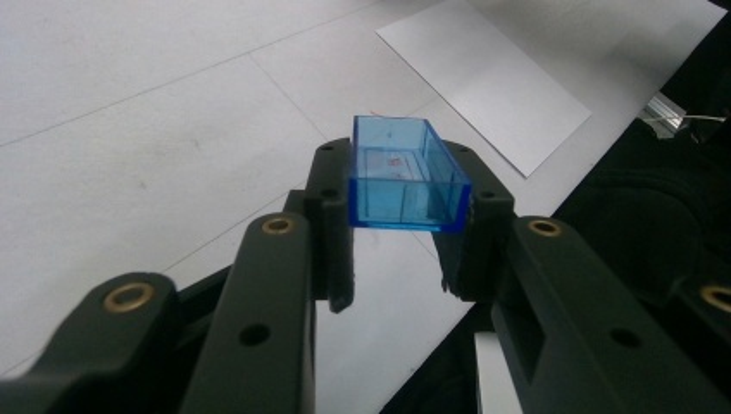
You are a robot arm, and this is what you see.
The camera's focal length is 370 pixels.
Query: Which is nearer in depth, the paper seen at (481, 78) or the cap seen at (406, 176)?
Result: cap
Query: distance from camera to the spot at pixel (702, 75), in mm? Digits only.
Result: 886
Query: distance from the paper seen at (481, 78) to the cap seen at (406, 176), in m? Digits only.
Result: 0.21
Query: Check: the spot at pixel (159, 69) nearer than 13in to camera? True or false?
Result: true
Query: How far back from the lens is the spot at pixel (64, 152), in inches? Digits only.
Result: 7
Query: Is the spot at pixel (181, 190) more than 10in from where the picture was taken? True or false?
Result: false
